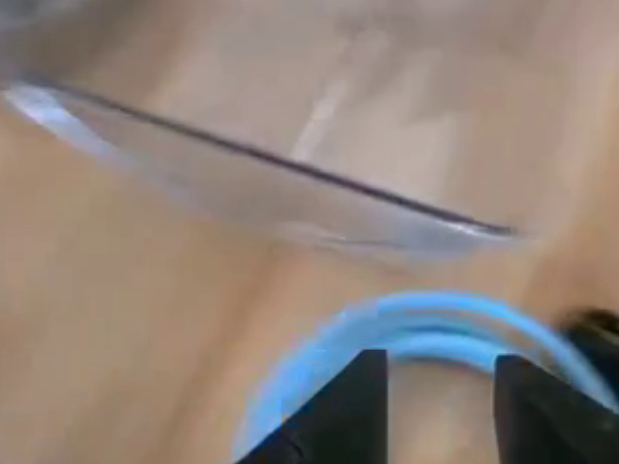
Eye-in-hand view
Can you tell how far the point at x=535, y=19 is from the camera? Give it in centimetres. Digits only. 30.1
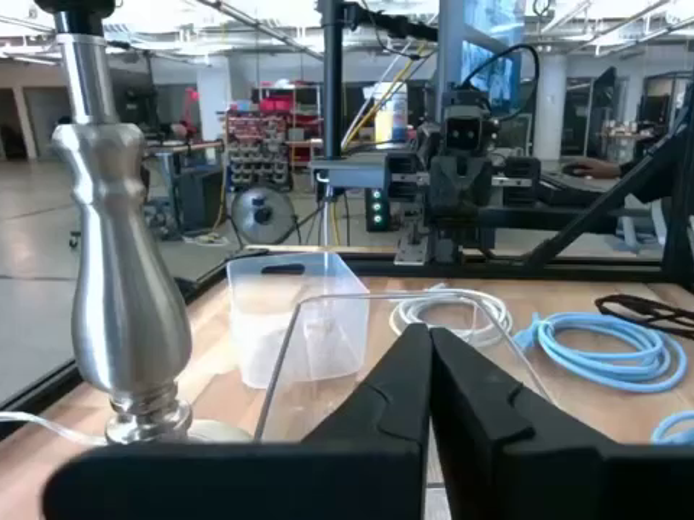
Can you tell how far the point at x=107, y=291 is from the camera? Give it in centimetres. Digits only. 24.3
